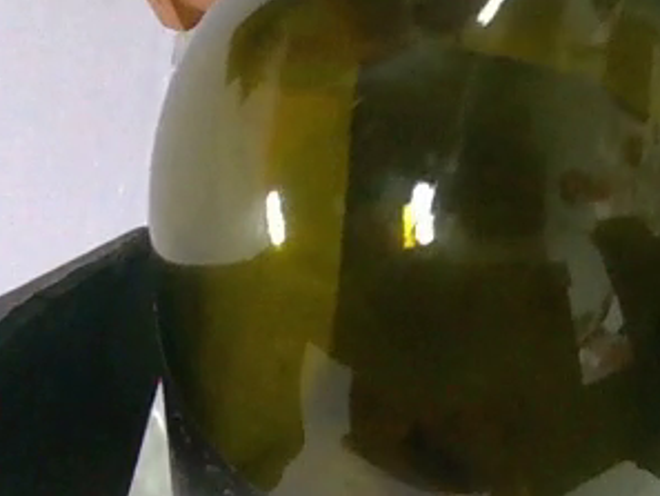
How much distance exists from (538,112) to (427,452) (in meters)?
0.033

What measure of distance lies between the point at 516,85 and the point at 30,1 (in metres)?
0.588

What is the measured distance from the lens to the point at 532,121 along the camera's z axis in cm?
7.6

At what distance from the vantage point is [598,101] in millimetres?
76

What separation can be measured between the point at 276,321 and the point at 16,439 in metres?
0.035

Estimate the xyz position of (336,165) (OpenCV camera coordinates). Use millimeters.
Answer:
(1, -7, 82)

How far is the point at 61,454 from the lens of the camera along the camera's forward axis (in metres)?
0.119

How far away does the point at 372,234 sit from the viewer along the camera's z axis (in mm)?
82

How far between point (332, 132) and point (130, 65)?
59.4cm

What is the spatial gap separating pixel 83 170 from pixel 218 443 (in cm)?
56.1

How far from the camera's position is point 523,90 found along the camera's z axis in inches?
2.98

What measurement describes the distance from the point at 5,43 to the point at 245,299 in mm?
563

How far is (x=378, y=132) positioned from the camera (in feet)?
0.263

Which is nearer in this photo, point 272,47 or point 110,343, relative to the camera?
point 272,47

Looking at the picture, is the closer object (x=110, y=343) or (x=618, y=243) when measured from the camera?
(x=618, y=243)

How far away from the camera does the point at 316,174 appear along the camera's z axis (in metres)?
0.084

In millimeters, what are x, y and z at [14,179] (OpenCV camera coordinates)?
(-189, -44, 618)

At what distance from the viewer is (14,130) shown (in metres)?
0.615

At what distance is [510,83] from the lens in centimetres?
7.6

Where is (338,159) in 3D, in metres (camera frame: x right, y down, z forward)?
(0.001, -0.008, 0.082)
